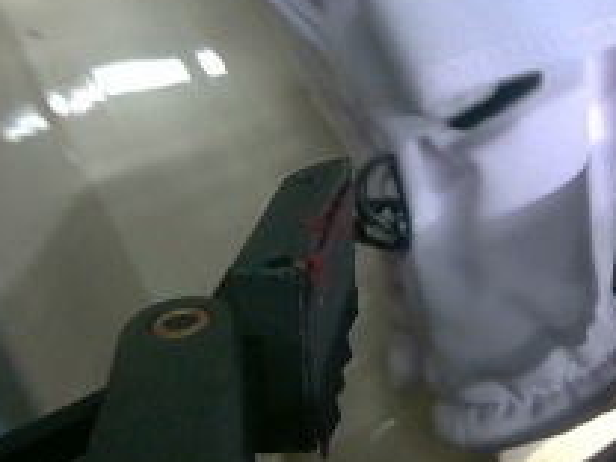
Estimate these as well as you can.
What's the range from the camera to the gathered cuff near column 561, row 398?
106 mm.
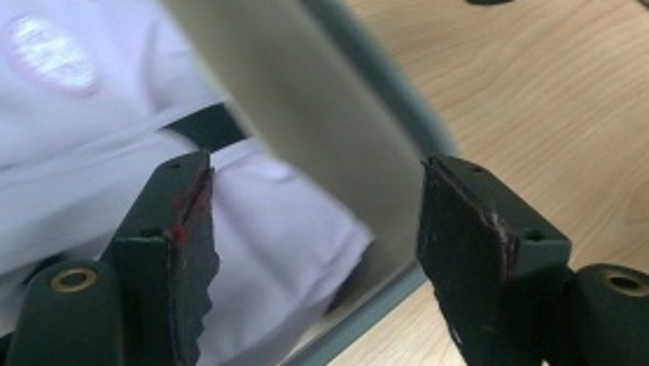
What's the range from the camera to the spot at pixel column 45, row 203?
119 mm.
